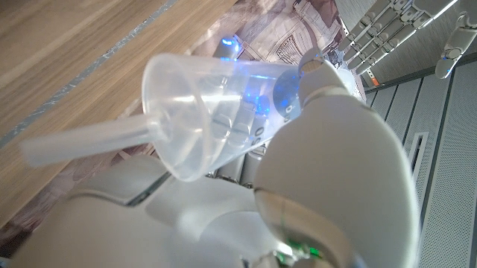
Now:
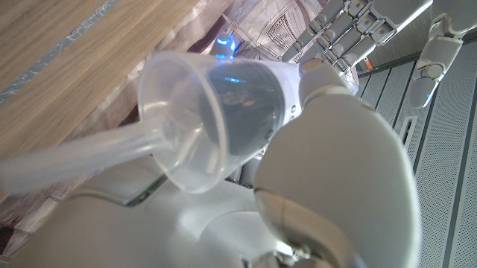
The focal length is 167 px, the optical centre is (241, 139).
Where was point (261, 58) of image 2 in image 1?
hidden
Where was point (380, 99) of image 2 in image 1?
[388, 114]
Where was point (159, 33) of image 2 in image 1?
[177, 52]
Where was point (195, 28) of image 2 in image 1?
[209, 47]
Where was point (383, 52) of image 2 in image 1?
[389, 69]
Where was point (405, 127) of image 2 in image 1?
[415, 144]
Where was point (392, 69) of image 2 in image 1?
[399, 85]
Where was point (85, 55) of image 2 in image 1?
[114, 71]
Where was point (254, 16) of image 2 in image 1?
[263, 36]
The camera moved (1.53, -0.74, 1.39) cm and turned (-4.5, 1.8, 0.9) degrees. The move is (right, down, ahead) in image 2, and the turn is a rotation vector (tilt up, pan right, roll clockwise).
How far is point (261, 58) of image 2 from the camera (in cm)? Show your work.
Same point in image 1: hidden, so can't triangulate
Depth ≈ 67.8 cm
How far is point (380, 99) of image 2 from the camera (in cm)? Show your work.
Same point in image 1: (388, 114)
Lens distortion: small
Without the rotation = (388, 114) rotated by (4.5, -1.8, -0.9) degrees = (381, 99)
Shift in x = 381 - 380 = 1 px, too small to triangulate
Depth ≈ 162.9 cm
